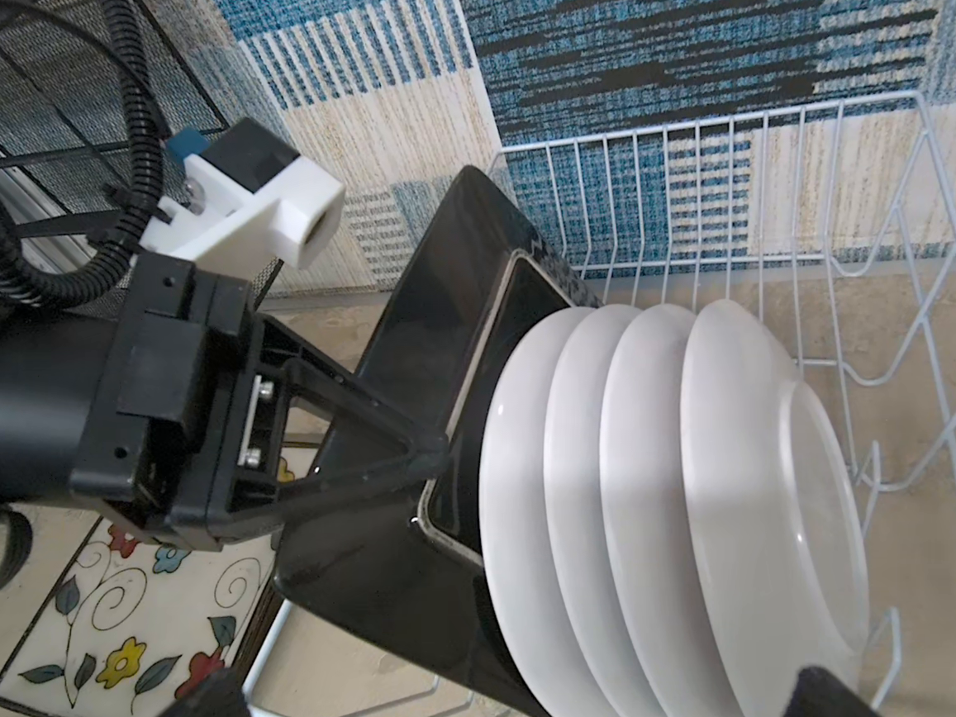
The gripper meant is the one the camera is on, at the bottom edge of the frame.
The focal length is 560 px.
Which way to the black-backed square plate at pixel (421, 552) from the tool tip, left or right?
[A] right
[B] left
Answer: [B]
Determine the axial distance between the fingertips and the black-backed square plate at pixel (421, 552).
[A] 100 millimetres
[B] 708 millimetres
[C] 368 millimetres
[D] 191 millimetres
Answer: [A]
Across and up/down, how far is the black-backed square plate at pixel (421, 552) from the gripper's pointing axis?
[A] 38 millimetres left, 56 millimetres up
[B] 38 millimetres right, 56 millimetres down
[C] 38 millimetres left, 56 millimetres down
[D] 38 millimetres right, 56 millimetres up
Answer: [C]
